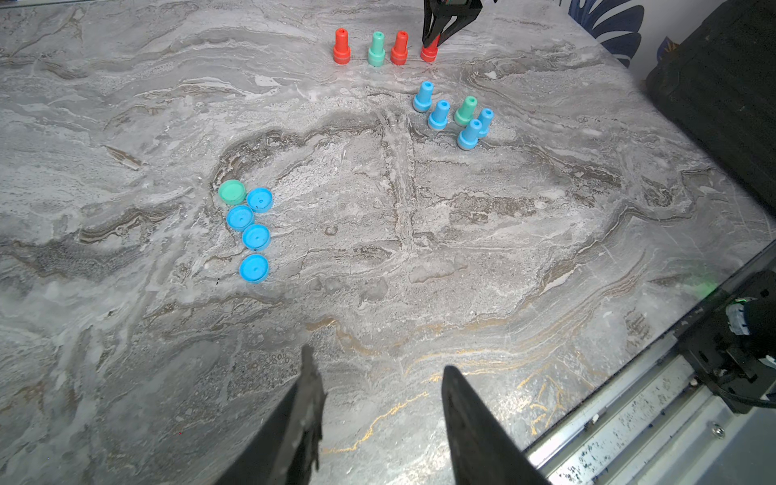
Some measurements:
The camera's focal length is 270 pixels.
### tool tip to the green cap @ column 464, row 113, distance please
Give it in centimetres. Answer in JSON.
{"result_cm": 36.0}

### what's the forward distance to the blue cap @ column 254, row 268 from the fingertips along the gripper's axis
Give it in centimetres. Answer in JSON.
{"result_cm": 15.7}

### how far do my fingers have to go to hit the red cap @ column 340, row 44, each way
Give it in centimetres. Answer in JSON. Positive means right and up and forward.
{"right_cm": -5.9, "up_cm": 13.2, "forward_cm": 40.1}

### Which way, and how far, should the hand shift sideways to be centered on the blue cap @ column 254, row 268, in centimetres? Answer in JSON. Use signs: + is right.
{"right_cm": -12.4}

